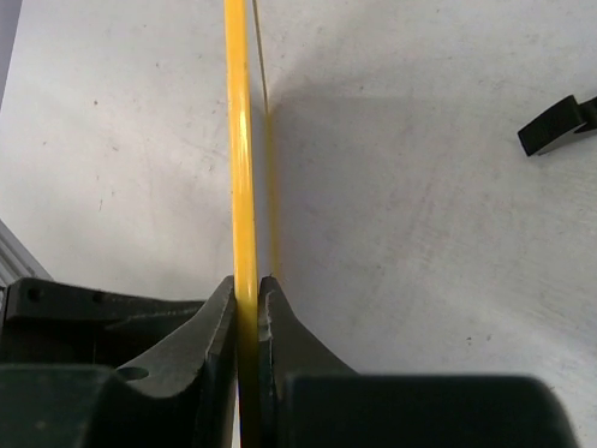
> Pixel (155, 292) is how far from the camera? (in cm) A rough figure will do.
41 centimeters or so.
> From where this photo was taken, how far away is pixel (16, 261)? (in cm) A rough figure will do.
I'd estimate 60 centimeters.
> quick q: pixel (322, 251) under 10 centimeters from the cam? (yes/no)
no
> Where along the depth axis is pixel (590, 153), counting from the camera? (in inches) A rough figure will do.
Estimated at 9 inches.
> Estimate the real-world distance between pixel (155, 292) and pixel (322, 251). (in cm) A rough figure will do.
Roughly 18 centimeters.
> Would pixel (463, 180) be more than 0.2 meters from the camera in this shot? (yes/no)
yes
